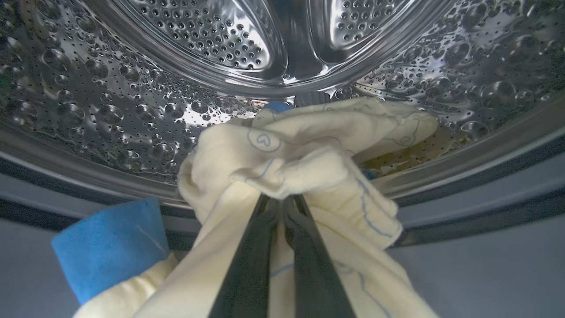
Quick one: depth of the surface at (48, 185)?
(A) 4 cm
(B) 7 cm
(C) 13 cm
(C) 13 cm
How far is the surface at (343, 79) from me, looking through this camera?
(A) 77 cm
(B) 36 cm
(B) 36 cm
Is the surface at (147, 91) set back farther from the camera than the surface at (329, 82)?
(A) No
(B) Yes
(A) No
